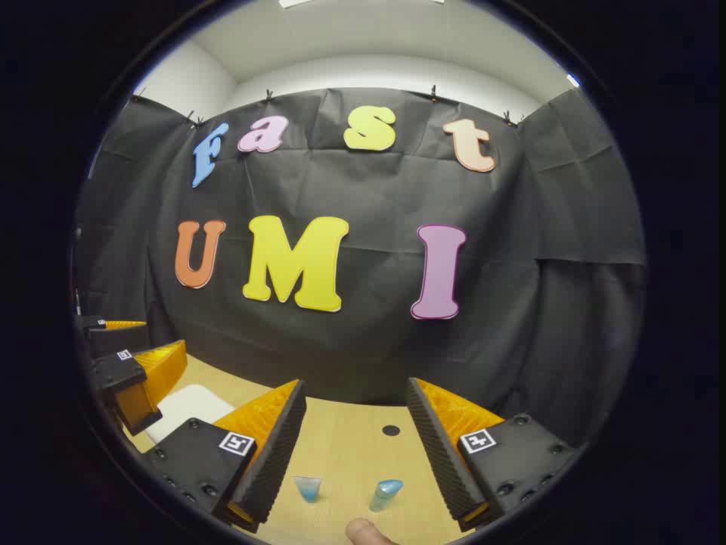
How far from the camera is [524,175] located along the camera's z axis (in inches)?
28.82

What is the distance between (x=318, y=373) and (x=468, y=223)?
721 millimetres

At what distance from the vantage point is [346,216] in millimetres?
716

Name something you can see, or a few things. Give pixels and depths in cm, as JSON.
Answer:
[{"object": "suitcase", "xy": [186, 409], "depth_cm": 49.7}]

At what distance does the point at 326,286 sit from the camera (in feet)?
2.365

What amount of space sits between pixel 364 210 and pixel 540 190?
2.263 ft

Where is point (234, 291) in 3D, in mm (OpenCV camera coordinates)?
(-436, 63, 767)

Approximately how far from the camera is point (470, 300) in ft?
2.359

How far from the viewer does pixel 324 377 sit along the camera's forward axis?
29.36 inches

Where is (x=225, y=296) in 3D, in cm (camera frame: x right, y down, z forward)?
(-47.9, 8.4, 77.2)

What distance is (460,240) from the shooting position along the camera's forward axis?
27.55 inches

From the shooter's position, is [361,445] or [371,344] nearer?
[361,445]

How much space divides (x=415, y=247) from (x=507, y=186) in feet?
1.418

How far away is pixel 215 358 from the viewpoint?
2.601 feet

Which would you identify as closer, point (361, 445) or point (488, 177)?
point (361, 445)

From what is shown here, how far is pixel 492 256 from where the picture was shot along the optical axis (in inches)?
28.55

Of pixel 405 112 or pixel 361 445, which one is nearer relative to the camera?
pixel 361 445

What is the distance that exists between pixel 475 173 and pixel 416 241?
0.348 meters
